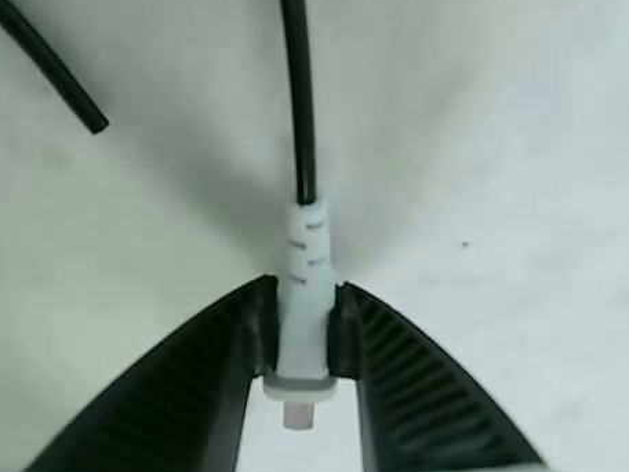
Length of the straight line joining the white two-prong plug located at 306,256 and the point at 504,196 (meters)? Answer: Around 0.037 meters
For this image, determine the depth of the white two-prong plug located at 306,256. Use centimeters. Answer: Around 11.5 centimeters
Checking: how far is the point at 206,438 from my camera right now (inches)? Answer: Around 3.6 inches
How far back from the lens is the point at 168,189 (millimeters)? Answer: Around 120 millimeters
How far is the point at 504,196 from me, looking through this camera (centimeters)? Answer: Around 11.0 centimeters
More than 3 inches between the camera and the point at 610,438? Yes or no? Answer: Yes
